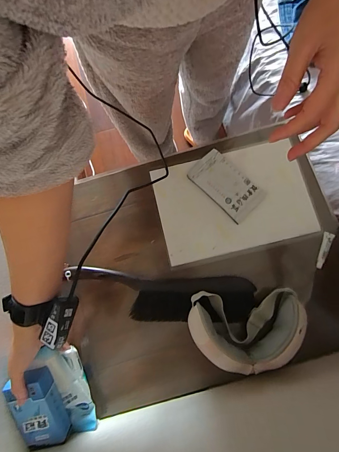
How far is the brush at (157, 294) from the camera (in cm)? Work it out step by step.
Opposite edges: (79, 278), (256, 290)
Physical size across the line of sight ≈ 33.2 cm
Size in the image = √((256 - 79)² + (290 - 278)²) = 177 px
Focal length ≈ 280 px
Depth = focal length · physical size / size in the image = 280 · 33.2 / 177 = 52.5 cm
